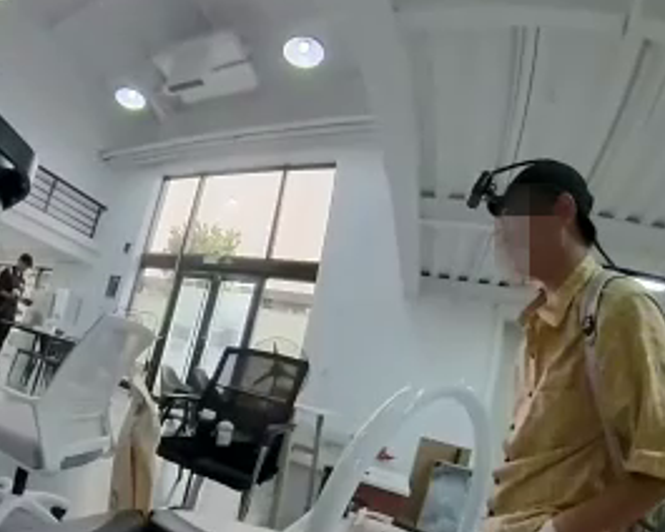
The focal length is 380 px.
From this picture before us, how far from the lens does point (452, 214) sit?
11.333 ft

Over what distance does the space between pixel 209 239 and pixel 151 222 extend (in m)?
1.15

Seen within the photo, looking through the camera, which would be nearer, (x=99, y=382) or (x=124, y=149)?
(x=99, y=382)

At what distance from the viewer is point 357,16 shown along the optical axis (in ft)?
5.43

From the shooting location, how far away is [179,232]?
590.1cm

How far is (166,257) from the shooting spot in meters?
5.78

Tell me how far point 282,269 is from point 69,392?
4656mm

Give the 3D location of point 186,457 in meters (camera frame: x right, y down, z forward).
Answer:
(-0.537, 0.787, 1.344)

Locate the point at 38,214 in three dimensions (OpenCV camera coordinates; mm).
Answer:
(-4318, -980, 4617)

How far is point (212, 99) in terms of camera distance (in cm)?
588.2

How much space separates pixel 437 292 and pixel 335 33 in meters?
3.37

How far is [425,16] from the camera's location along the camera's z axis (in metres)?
1.69

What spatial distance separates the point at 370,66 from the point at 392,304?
3451 mm

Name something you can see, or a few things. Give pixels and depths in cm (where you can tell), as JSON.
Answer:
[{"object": "beige strip", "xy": [134, 452], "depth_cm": 9.1}, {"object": "yellow shirt", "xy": [593, 415]}]

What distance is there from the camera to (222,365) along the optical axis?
1.95 m

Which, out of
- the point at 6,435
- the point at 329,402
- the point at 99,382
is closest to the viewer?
the point at 6,435

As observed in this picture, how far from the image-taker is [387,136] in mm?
2431

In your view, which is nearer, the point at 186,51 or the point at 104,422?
the point at 104,422
